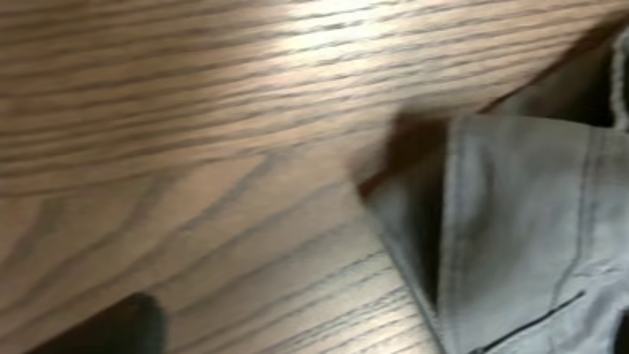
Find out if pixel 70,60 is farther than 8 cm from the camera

yes

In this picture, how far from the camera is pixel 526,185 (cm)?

14

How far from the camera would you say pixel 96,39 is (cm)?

15

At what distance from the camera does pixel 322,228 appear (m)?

0.18

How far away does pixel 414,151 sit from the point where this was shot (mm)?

173

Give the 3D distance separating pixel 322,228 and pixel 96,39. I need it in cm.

9

